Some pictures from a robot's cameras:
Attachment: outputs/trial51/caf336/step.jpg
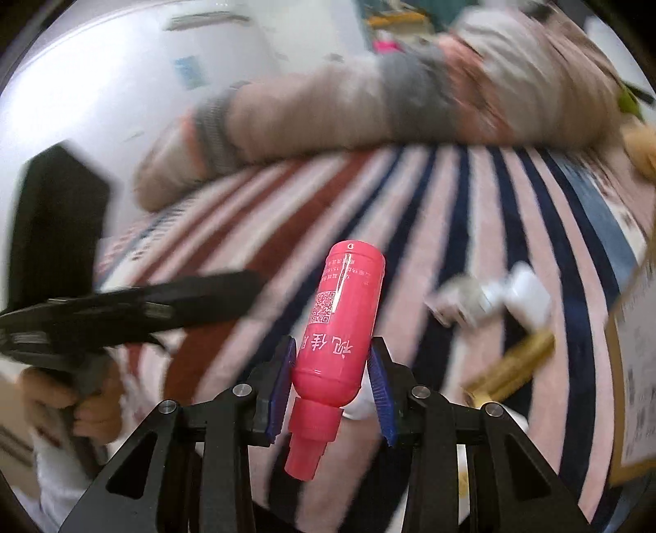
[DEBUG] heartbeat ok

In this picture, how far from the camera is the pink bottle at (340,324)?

roughly 4.2 inches

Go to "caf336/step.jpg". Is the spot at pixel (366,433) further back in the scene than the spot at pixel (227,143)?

nope

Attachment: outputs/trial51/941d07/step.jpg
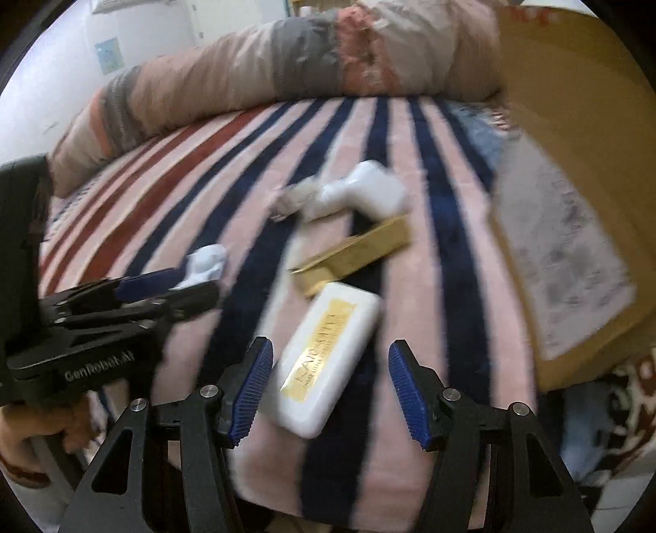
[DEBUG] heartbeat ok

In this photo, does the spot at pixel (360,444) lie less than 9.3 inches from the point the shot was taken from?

yep

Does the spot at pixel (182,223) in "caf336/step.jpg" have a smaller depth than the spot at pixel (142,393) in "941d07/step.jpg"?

nope

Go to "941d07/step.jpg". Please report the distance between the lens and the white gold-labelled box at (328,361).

roughly 4.5 inches

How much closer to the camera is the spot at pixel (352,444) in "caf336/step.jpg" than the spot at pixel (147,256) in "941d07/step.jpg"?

2.1 inches

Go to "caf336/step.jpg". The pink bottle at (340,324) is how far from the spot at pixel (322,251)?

roughly 8.0 inches

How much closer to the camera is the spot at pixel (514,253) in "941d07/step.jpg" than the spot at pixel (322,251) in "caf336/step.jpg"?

6.3 inches

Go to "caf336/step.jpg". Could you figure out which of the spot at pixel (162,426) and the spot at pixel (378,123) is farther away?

the spot at pixel (378,123)

